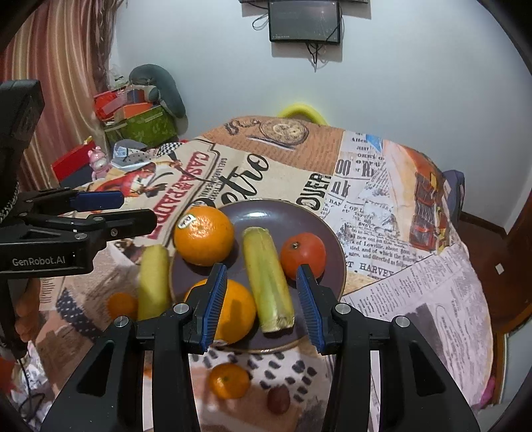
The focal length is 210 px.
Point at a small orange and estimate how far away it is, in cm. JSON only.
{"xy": [120, 304], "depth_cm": 16.6}
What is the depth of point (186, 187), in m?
0.35
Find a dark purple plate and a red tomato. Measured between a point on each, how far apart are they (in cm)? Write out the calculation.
Dark purple plate: at (309, 222), depth ≈ 24.8 cm
Red tomato: at (303, 255), depth ≈ 18.6 cm
Difference across the image ≈ 3.5 cm
Depth difference = 24.8 - 18.6 = 6.2 cm
Distance = √(difference across the image² + depth difference²) = √(3.5² + 6.2²) = 7.1 cm
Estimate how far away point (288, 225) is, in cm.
25.5
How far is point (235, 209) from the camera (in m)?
0.27
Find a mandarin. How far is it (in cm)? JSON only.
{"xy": [229, 380], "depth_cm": 12.4}
